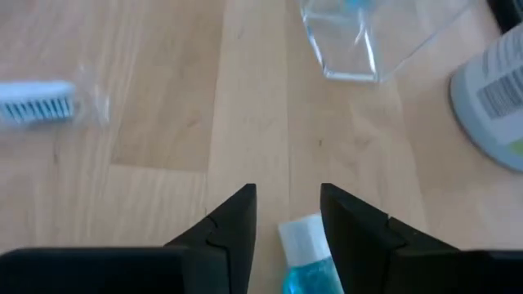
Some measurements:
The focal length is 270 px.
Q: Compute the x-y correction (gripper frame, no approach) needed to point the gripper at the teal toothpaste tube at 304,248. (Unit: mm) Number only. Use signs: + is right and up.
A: [9, -33]
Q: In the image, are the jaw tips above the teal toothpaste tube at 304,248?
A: yes
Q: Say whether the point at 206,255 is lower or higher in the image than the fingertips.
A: lower
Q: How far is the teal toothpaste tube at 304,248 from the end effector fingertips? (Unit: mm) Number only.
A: 35
